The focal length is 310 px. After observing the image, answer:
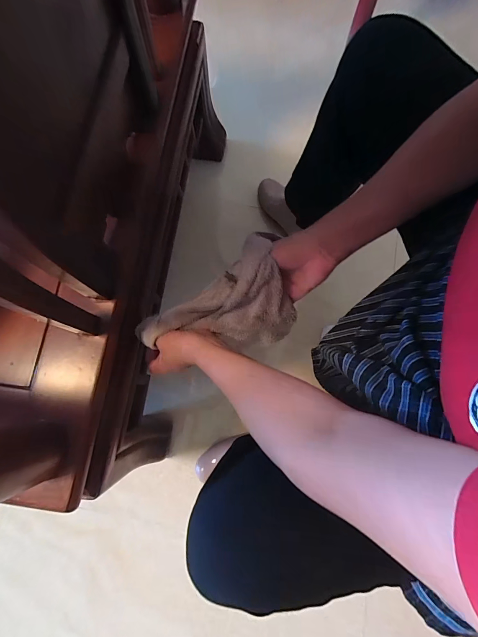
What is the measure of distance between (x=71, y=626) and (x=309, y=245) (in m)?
0.895

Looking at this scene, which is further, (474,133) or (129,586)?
(129,586)

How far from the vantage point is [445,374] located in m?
0.228

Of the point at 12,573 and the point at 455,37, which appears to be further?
the point at 455,37

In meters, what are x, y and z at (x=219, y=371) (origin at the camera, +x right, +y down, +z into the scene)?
(-0.021, 0.060, 0.344)

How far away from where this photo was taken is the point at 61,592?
2.148 feet

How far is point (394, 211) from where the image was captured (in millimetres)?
335

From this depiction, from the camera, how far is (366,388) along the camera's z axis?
0.319m

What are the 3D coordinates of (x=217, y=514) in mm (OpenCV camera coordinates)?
(-21, 194, 305)

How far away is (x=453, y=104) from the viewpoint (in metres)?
0.299

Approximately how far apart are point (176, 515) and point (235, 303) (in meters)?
0.569

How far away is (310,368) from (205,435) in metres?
0.296

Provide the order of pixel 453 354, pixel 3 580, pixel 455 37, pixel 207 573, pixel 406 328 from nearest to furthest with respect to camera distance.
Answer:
pixel 453 354, pixel 207 573, pixel 406 328, pixel 3 580, pixel 455 37

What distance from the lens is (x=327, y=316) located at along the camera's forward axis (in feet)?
2.504

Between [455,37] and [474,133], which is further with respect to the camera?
[455,37]

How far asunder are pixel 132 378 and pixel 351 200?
445 mm

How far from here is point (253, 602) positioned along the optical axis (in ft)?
0.819

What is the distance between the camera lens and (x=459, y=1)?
110.6cm

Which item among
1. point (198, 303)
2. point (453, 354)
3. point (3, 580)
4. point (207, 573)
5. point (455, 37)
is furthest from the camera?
point (455, 37)

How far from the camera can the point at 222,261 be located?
1.001 metres

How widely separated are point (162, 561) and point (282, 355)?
0.530 m

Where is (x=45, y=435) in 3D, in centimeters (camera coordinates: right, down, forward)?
(-22.4, 13.6, 35.7)

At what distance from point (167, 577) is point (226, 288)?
679mm
